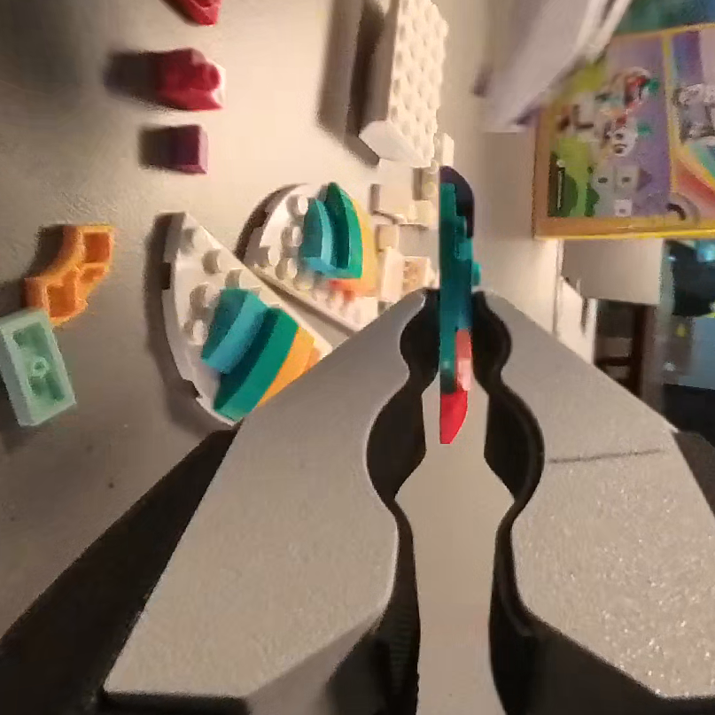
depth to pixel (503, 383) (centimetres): 10.2
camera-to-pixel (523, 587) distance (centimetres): 7.2
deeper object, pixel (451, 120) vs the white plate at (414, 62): pixel (451, 120)
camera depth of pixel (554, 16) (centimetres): 13.5
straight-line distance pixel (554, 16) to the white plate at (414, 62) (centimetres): 8.1
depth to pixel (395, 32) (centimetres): 19.9
